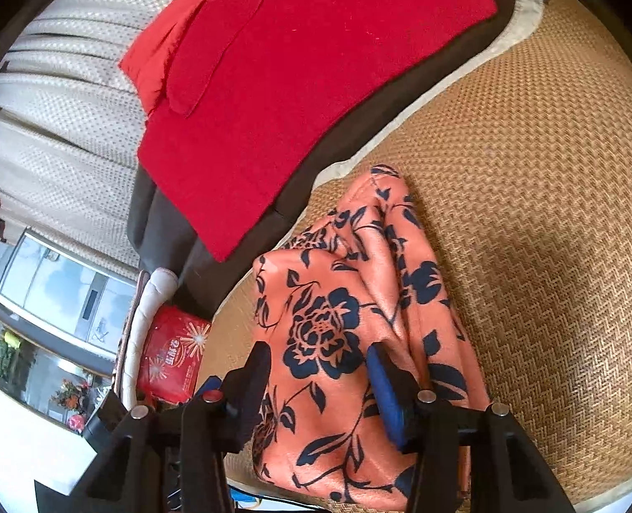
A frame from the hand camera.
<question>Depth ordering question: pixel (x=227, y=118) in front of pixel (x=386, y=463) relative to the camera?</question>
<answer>No</answer>
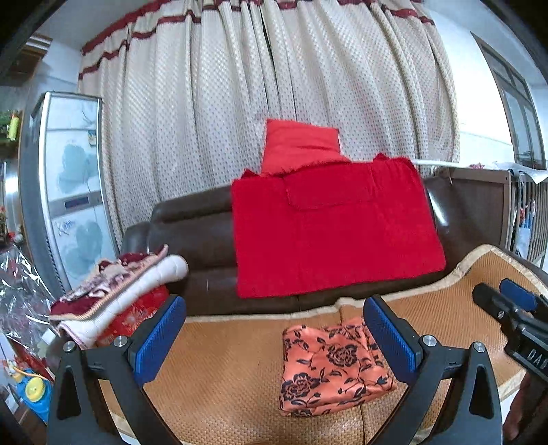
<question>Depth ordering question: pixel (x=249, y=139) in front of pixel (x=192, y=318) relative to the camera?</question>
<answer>No</answer>
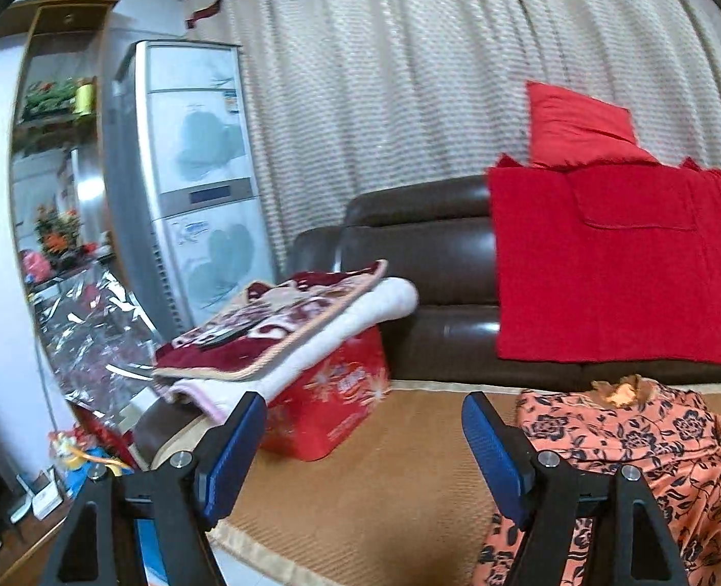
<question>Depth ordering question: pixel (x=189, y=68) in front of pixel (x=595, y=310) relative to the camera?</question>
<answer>No</answer>
